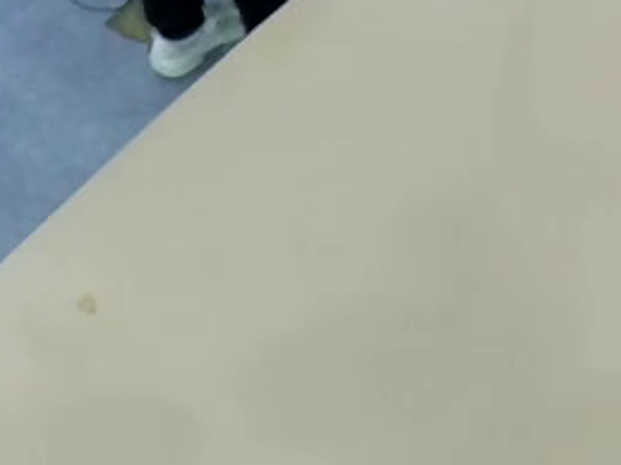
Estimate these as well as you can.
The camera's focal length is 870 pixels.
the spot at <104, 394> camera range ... 0.756 m
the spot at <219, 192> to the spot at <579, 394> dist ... 0.383 m
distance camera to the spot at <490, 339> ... 0.753 m
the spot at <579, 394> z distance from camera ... 0.727 m
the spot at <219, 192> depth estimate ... 0.836 m
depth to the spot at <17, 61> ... 2.066 m
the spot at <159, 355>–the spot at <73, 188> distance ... 1.204 m
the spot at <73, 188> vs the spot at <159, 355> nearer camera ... the spot at <159, 355>
